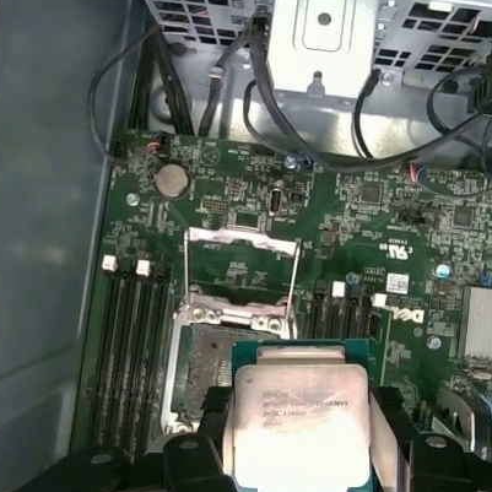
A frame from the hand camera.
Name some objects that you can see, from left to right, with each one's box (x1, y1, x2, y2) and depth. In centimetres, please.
- black cable: [87, 25, 160, 164]; 29.7 cm
- black RAM slot: [92, 275, 124, 445]; 29.5 cm
- black RAM slot: [135, 267, 171, 455]; 29.4 cm
- black cable: [198, 29, 249, 137]; 32.2 cm
- black cable: [243, 81, 296, 157]; 29.0 cm
- black cable: [352, 69, 380, 158]; 30.8 cm
- black cable: [426, 65, 486, 153]; 29.1 cm

